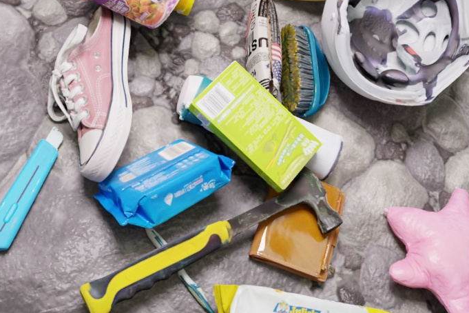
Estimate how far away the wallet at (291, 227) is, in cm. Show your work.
Edges: (321, 181), (290, 272)
Real size parallel to the image plane: about 12.5 cm
Size in pixels = sqrt((321 - 290)^2 + (272 - 181)^2) = 96 px
Focal length: about 630 px
Distance from the camera = focal length * real size / size in pixels = 630 * 12.5 / 96 = 82.0 cm
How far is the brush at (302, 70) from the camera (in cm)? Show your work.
Edges: (304, 25), (305, 117)
Real size parallel to the image plane: about 13.3 cm
Size in pixels = sqrt((305 - 304)^2 + (117 - 25)^2) = 92 px
Distance from the camera = focal length * real size / size in pixels = 630 * 13.3 / 92 = 91.1 cm
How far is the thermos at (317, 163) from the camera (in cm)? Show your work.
Edges: (180, 93), (338, 160)
Real size parallel to the image plane: about 23.0 cm
Size in pixels = sqrt((338 - 180)^2 + (160 - 93)^2) = 172 px
Distance from the camera = focal length * real size / size in pixels = 630 * 23.0 / 172 = 84.2 cm
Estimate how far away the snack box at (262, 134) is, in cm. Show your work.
Edges: (210, 83), (301, 170)
Real size parallel to the image plane: about 15.8 cm
Size in pixels = sqrt((301 - 210)^2 + (170 - 83)^2) = 126 px
Distance from the camera = focal length * real size / size in pixels = 630 * 15.8 / 126 = 79.0 cm
